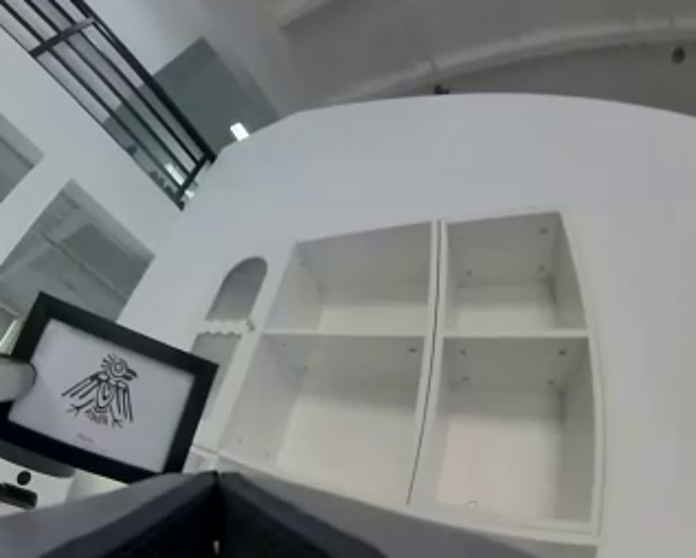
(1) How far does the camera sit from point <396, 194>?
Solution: 1.36 m
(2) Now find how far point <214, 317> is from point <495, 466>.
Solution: 0.80 m
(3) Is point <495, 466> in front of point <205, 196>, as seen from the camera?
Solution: yep
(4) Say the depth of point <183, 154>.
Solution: 2.59 m
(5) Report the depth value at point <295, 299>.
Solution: 0.96 m
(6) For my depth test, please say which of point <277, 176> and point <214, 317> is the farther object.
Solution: point <277, 176>
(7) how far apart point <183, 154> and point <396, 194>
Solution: 2.16 m
